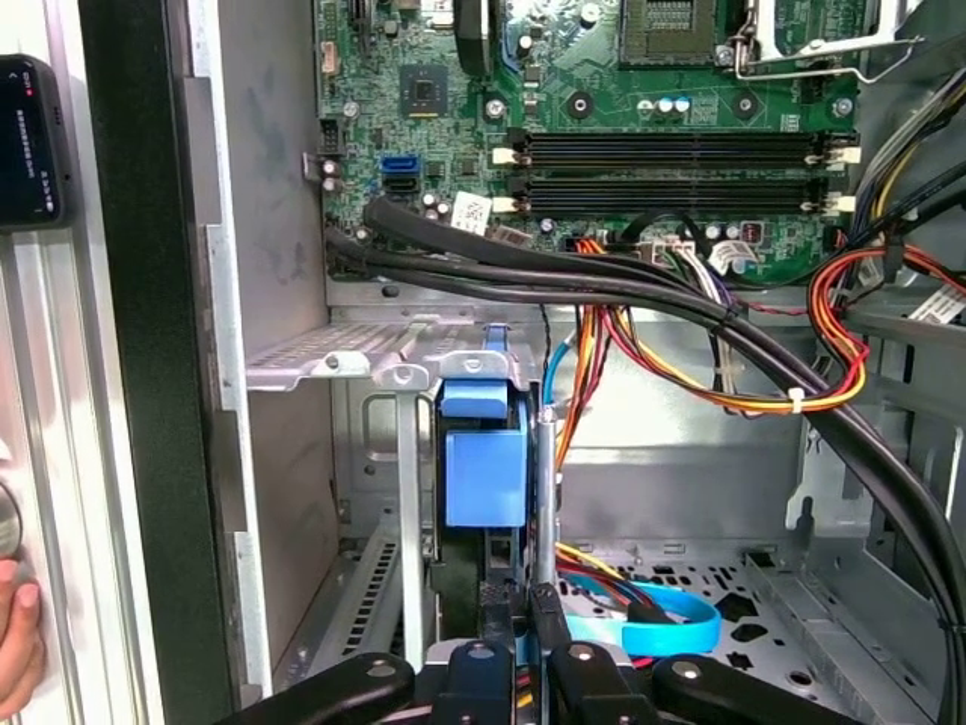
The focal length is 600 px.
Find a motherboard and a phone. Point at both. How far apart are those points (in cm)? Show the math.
Motherboard: at (538, 124), depth ≈ 27.3 cm
Phone: at (35, 177), depth ≈ 28.6 cm
Gap in the image plane ≈ 24.3 cm
Depth gap = 28.6 − 27.3 = 1.3 cm
Total distance = √(gap in the image plane² + depth gap²) = √(24.3² + 1.3²) = 24.3 cm
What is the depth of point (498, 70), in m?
0.27
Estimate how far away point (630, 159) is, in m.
0.27
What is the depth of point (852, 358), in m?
0.23
